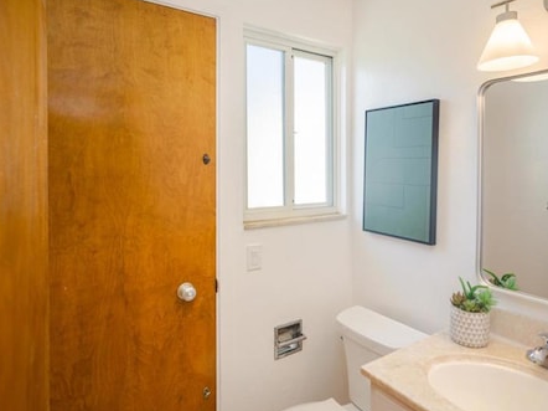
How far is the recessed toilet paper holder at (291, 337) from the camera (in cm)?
183.9
